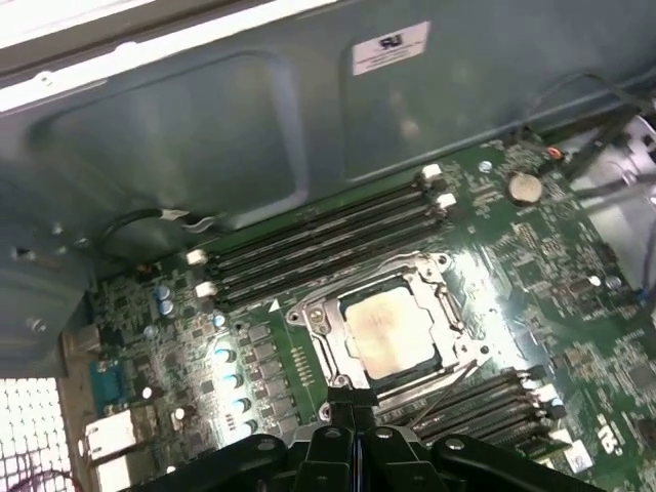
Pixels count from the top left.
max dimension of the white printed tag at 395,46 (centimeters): 3.1
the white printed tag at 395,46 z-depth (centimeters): 15.6
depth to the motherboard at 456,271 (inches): 9.6
